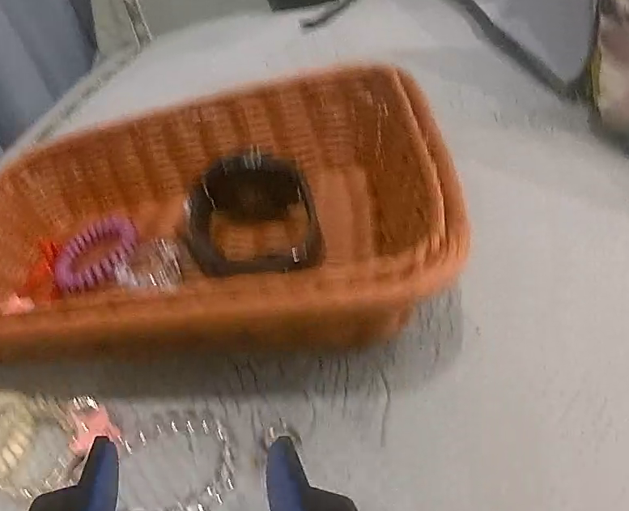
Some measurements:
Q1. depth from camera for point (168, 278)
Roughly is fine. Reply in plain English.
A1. Approximately 24 cm.

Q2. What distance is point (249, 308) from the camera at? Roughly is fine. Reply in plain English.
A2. Depth: 16 cm.

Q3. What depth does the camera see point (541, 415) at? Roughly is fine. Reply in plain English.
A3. I'd estimate 18 cm.

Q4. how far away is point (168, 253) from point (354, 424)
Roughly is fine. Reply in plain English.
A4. Approximately 13 cm.

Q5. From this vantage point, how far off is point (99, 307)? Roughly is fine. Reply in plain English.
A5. I'd say 17 cm.

